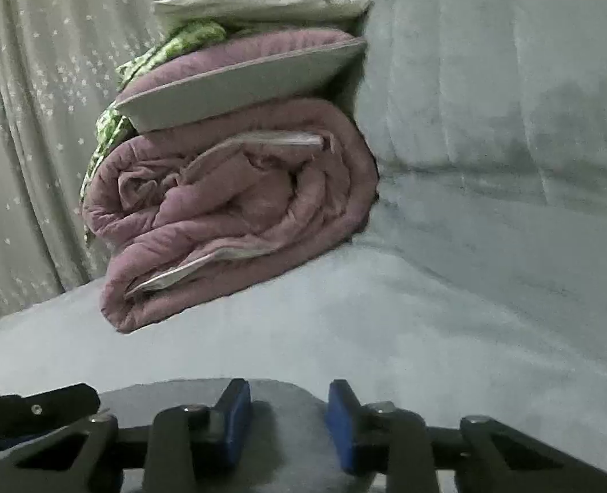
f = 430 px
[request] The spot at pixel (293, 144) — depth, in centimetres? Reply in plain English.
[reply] 66.3 cm, roughly.
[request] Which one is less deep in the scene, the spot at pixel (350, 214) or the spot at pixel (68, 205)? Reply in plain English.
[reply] Should be the spot at pixel (350, 214).
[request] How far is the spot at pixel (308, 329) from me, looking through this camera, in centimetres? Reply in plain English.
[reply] Looks like 42.1 cm.
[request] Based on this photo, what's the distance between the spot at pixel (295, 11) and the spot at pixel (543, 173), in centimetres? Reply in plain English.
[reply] roughly 53.5 cm
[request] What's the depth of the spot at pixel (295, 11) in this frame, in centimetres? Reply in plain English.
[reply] I'd say 65.6 cm.
